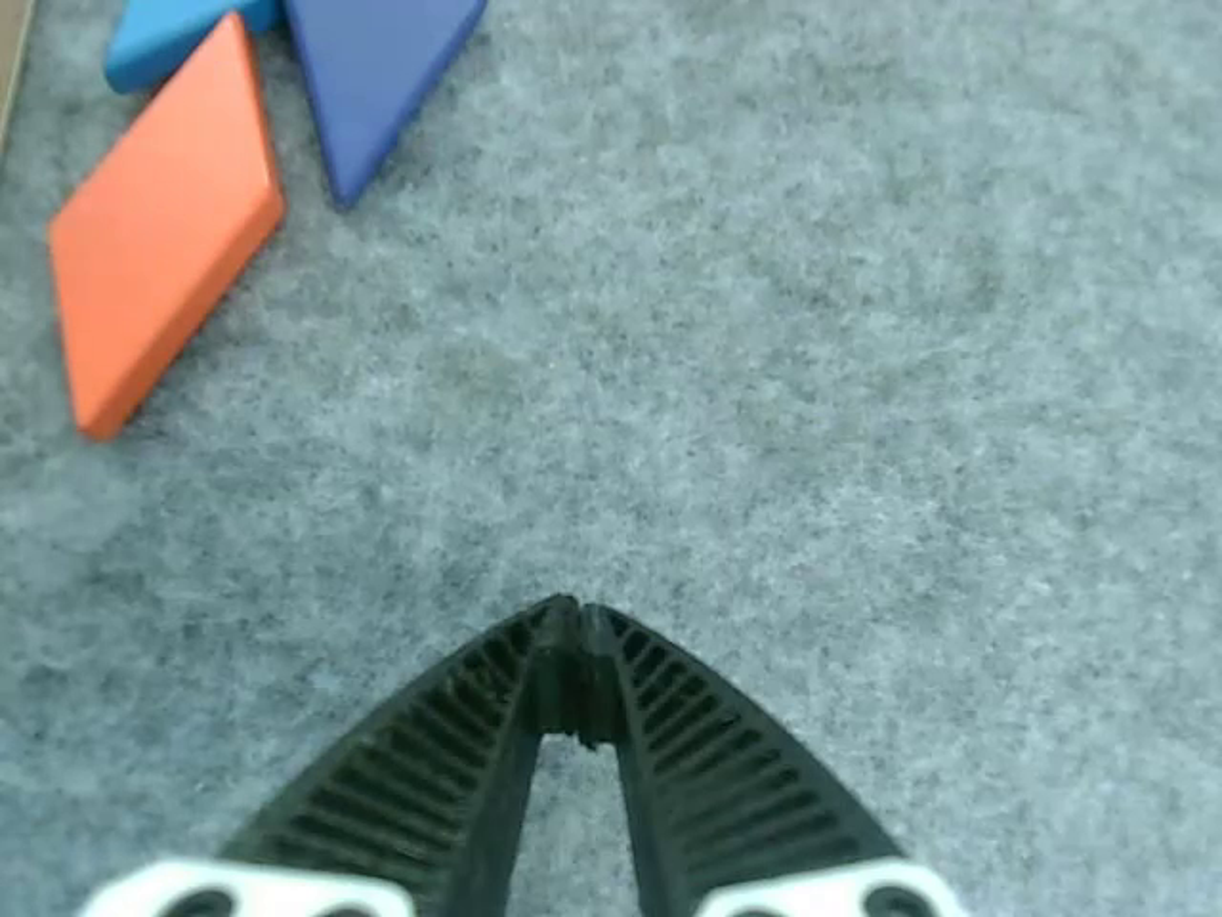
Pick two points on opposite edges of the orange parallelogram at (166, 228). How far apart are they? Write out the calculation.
Actual size ≈ 2.7 cm
Opposite edges: (94, 172), (233, 279)
Apparent size = sqrt((233 - 94)^2 + (279 - 172)^2) = 175 px
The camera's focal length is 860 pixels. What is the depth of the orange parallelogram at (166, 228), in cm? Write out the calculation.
Depth = focal length * actual size / apparent size = 860 * 2.7 / 175 = 13.3 cm
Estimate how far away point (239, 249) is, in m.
0.140
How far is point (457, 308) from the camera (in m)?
0.146
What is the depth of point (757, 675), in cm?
13.9
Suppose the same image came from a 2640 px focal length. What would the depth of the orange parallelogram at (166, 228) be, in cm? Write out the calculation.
Depth = focal length * actual size / apparent size = 2640 * 2.7 / 175 = 40.7 cm
